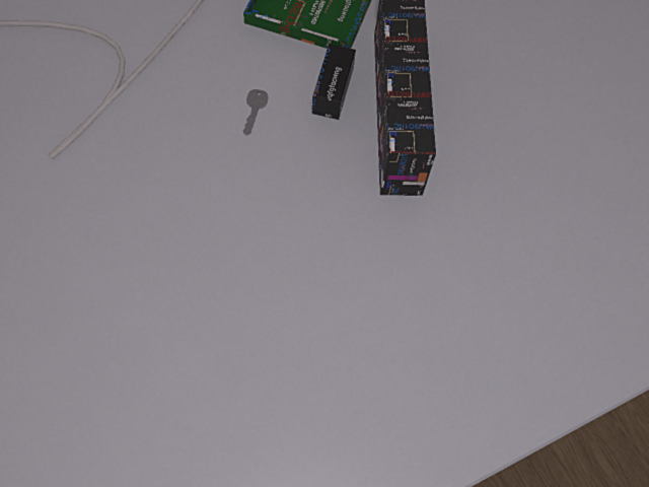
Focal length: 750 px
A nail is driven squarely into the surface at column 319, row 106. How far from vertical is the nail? Approx. 90 degrees
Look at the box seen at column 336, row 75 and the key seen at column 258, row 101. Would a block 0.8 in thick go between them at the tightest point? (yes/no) Yes
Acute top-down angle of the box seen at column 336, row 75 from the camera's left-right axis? Approx. 76 degrees
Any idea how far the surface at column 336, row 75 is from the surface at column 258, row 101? Approx. 3.0 in
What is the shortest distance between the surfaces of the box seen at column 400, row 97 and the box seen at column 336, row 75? Approx. 0.8 in
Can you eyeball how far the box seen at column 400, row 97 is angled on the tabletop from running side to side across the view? Approx. 90 degrees
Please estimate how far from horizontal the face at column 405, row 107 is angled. Approx. 0 degrees
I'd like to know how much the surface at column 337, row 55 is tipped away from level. Approx. 0 degrees
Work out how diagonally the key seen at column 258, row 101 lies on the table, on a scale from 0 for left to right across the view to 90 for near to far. Approx. 77 degrees
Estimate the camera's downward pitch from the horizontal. Approx. 64 degrees
